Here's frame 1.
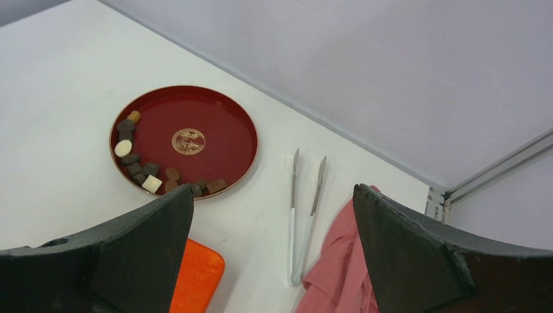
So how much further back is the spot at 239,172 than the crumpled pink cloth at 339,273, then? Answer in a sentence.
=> The gap is 12.2 centimeters.
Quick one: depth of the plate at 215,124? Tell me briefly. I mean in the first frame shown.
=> 65.9 centimeters or so.
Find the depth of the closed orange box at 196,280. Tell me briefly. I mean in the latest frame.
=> Looks like 41.4 centimeters.
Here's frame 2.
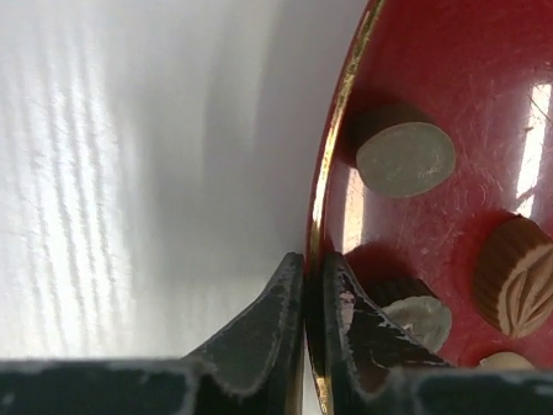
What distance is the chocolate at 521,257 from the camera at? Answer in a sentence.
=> It's about 13.9 centimeters away.
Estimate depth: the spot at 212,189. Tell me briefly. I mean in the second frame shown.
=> Close to 13.4 centimeters.
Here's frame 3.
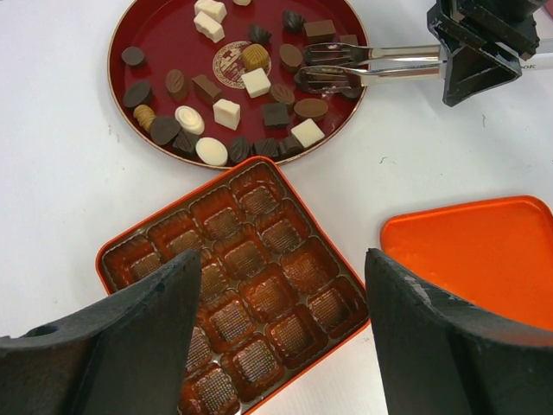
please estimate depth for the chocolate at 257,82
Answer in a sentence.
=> The depth is 42.3 centimeters.
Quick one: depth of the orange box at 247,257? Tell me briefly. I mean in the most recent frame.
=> 34.2 centimeters from the camera.
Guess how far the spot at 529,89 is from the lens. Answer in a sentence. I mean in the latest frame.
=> The spot at 529,89 sits about 44.5 centimeters away.
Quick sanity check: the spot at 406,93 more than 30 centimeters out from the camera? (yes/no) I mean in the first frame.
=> Yes
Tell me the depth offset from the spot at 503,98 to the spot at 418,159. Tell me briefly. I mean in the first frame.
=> Estimated 17.9 centimeters.
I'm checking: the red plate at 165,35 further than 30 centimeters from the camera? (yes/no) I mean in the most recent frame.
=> Yes
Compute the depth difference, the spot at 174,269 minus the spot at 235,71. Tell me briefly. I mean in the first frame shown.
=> About -65.2 centimeters.
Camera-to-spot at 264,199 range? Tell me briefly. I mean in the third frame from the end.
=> Somewhere near 58.5 centimeters.
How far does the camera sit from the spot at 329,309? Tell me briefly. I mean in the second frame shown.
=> 10.1 centimeters, roughly.
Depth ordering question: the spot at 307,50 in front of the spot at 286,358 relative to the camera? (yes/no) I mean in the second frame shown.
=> No
